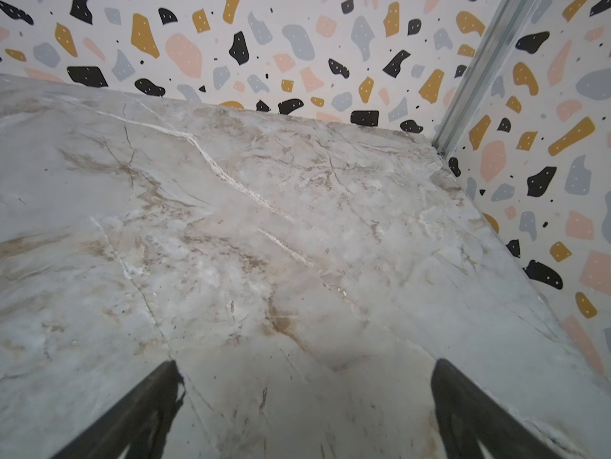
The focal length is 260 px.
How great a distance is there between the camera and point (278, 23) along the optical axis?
1.326 ft

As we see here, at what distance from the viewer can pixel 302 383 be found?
0.18m

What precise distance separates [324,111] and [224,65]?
192 mm

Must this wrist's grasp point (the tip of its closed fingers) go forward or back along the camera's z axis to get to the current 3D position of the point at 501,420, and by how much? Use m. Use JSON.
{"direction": "back", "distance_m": 0.029}

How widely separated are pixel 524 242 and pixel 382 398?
333mm

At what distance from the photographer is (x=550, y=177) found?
33.9 centimetres

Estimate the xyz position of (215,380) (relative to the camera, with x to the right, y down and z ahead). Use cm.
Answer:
(-6.0, 9.5, 17.4)

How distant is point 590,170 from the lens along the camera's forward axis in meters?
0.30

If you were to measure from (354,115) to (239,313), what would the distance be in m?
0.43

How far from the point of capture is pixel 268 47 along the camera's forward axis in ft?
1.39

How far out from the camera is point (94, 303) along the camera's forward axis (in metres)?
0.20

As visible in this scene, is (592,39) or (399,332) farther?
(592,39)

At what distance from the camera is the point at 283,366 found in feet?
0.61

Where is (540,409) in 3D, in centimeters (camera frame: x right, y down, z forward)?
(17.7, 12.6, 19.3)

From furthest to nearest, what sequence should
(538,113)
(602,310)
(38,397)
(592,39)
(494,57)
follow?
1. (494,57)
2. (538,113)
3. (592,39)
4. (602,310)
5. (38,397)

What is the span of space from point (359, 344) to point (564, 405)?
0.531 feet

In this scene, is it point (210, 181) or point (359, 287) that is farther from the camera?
point (210, 181)

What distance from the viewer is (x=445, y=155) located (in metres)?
0.53

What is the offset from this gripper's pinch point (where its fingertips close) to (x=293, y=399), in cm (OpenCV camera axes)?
(-0.7, 5.7, 7.9)

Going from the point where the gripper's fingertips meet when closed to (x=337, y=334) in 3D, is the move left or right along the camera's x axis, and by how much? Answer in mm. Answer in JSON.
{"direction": "right", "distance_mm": 27}

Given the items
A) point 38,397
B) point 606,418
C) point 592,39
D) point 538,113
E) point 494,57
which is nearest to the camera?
point 38,397

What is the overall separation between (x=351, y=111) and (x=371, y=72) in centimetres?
7.1

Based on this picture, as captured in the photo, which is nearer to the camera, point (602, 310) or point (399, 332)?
point (399, 332)

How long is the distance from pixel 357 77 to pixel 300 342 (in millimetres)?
436

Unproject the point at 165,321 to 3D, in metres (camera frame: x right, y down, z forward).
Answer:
(-0.105, 0.065, 0.194)

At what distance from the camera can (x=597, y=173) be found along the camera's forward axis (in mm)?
290

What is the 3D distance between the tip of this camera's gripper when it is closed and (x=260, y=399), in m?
0.10
